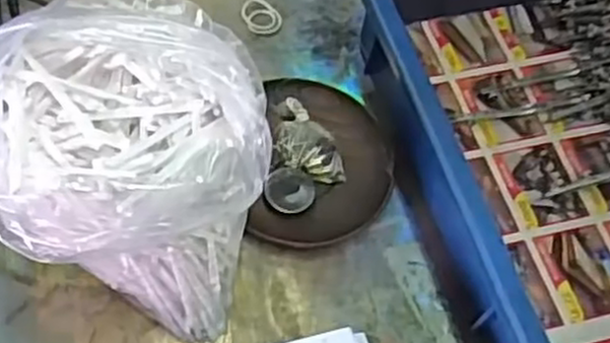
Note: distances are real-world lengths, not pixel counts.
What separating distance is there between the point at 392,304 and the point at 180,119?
17.9 cm

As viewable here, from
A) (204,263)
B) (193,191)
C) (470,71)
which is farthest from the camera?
(470,71)

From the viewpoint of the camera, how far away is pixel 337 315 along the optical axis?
446 mm

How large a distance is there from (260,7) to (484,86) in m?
0.16

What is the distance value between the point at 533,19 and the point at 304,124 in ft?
0.64

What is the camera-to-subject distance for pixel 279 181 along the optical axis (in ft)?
1.52

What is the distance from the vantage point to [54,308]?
42.2cm

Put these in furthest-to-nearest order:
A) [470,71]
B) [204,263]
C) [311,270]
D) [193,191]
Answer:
[470,71], [311,270], [204,263], [193,191]

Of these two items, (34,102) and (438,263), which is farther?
(438,263)

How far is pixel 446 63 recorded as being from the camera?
533mm

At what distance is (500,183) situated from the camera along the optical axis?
0.49 meters

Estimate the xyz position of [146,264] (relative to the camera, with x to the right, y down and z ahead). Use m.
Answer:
(-0.083, 0.049, 0.385)

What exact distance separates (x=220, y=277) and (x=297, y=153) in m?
0.10

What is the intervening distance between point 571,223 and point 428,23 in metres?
0.17

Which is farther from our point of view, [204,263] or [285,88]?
[285,88]

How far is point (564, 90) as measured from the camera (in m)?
0.53

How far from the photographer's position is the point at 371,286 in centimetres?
45.8

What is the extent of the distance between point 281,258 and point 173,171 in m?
0.12

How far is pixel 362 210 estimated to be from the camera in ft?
1.54

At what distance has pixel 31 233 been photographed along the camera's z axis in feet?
1.12

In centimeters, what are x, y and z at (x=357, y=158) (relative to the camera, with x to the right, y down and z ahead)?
(3.2, -0.9, 48.2)

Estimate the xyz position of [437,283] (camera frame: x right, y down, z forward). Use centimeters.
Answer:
(7.7, 6.6, 46.3)
